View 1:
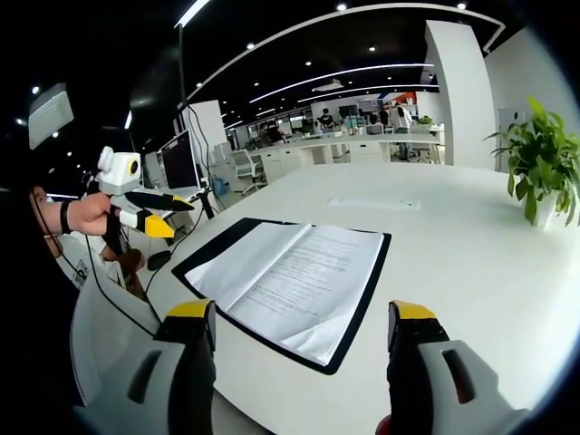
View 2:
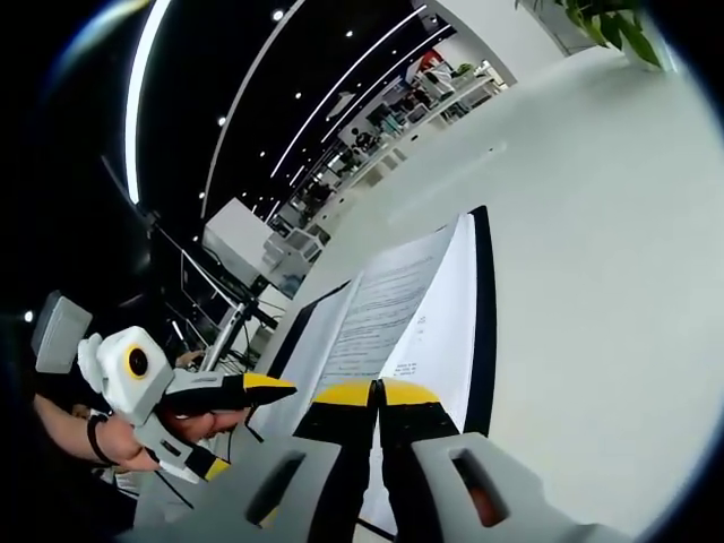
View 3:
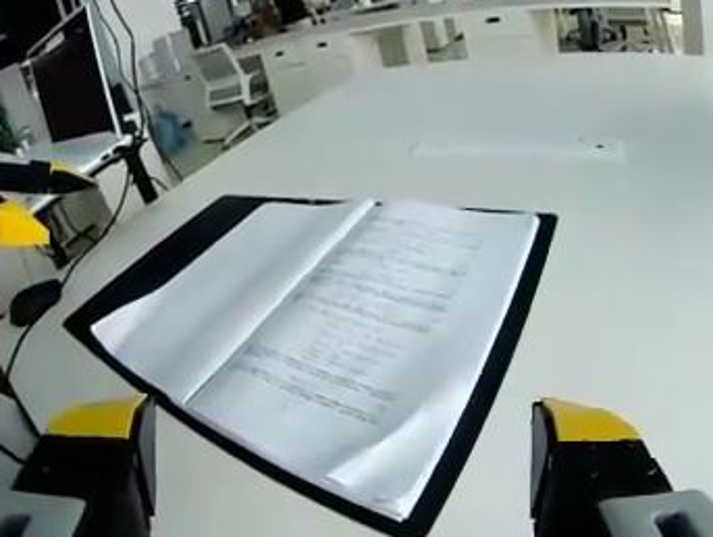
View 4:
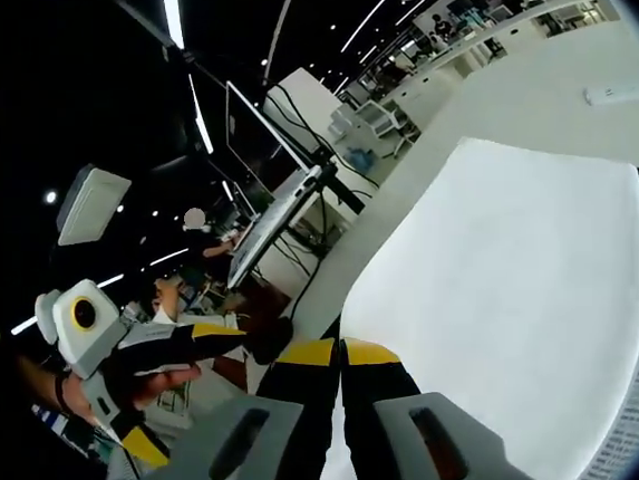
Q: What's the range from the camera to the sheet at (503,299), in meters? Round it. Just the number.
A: 0.12
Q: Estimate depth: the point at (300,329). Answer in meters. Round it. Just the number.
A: 0.34
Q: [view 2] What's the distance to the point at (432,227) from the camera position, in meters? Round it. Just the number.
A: 0.32
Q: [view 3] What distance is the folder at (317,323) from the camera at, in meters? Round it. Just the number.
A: 0.34
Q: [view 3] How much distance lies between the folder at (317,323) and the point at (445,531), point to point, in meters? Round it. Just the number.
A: 0.19
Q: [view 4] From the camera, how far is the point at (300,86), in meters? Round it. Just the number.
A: 3.94
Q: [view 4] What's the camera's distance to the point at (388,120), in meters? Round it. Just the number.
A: 2.68
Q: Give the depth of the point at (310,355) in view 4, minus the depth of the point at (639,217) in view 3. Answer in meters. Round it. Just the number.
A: -0.26
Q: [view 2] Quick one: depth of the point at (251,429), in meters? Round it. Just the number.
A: 0.33
